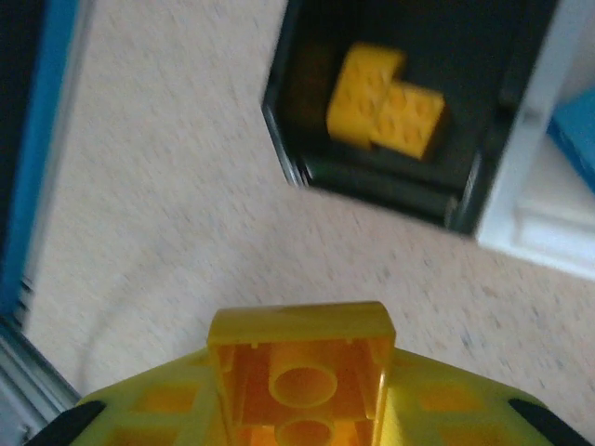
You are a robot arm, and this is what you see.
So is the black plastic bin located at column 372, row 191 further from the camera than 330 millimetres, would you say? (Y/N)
N
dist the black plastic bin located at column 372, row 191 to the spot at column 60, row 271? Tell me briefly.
Just about 400 millimetres.
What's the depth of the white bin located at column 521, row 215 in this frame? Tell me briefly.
Approximately 168 millimetres.
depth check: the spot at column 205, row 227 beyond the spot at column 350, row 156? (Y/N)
Y
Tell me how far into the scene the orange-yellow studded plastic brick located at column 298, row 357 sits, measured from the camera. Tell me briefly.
Close to 70 millimetres.
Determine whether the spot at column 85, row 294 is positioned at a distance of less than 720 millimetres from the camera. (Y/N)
Y
